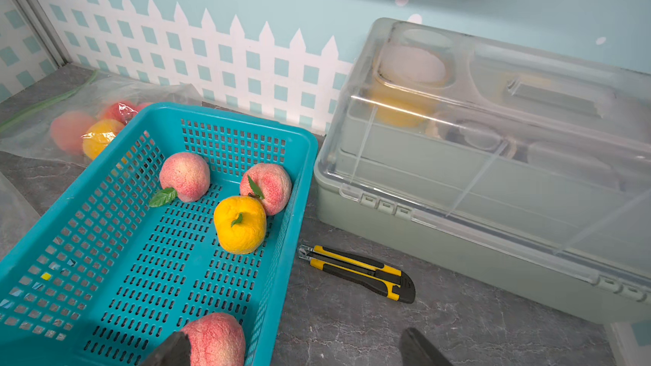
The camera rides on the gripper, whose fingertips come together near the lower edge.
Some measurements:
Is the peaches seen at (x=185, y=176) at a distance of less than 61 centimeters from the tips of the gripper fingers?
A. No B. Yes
B. Yes
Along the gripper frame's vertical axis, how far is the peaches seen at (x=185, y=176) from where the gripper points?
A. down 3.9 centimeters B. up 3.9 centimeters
A. down 3.9 centimeters
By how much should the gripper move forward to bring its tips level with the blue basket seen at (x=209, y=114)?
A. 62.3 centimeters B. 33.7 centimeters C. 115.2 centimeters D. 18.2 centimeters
B. 33.7 centimeters
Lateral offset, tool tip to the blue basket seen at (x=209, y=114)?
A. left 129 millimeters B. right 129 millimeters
A. left 129 millimeters
